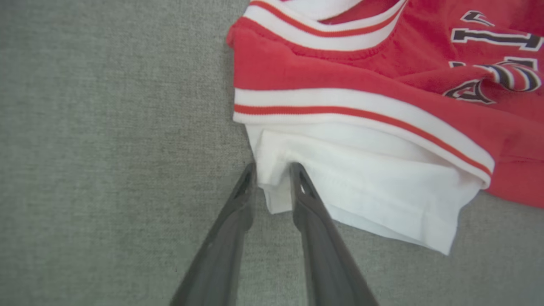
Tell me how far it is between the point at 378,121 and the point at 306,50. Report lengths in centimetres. 5.4
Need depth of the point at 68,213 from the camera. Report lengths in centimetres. 8.2
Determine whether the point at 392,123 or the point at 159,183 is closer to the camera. point at 159,183
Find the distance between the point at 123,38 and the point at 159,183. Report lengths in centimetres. 6.9
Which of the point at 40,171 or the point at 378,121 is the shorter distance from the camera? point at 40,171
